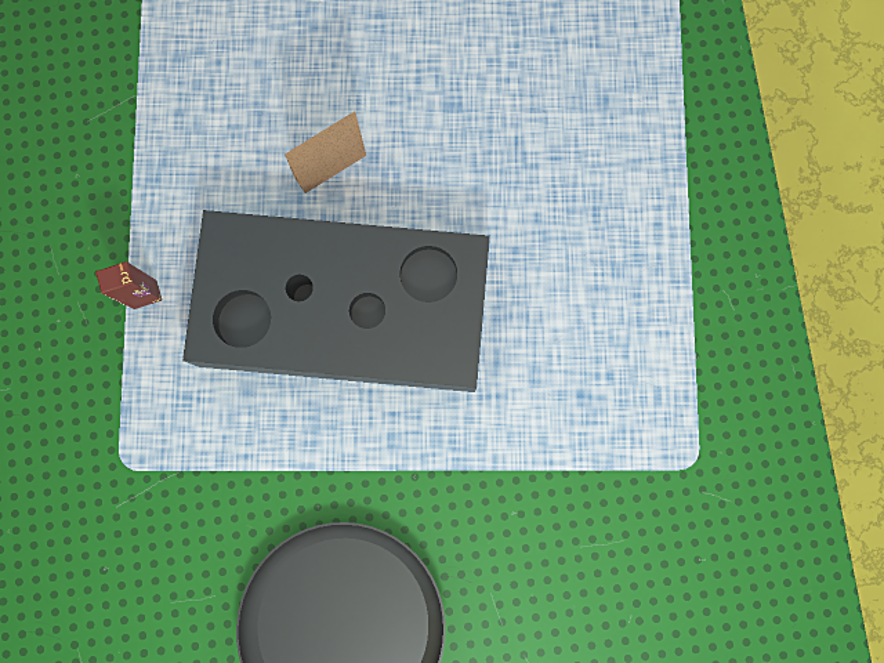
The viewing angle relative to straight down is 8 deg.
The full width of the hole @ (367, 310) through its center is 2.4 centimetres.
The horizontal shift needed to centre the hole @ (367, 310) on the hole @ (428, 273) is 4.8 centimetres.
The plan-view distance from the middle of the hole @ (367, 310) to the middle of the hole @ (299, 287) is 4.8 centimetres.
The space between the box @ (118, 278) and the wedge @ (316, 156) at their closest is 12.2 centimetres.
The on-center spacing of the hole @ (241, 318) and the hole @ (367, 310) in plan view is 8.3 centimetres.
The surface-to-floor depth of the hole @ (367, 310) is 1.4 centimetres.
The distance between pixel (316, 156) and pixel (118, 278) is 15.1 centimetres.
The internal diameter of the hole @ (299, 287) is 1.8 centimetres.
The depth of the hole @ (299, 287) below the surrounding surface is 3.4 centimetres.
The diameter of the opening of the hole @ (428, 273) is 3.8 centimetres.
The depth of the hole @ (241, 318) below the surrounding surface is 1.6 centimetres.
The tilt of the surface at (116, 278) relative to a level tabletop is 1 deg.
